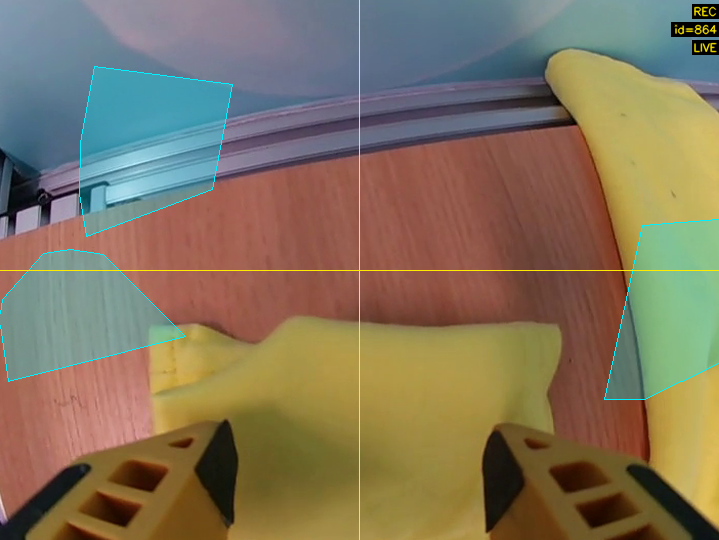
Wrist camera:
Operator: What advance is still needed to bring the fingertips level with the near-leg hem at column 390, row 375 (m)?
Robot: 0.031m more.
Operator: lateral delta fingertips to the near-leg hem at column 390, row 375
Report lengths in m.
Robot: It's 0.005m to the right.
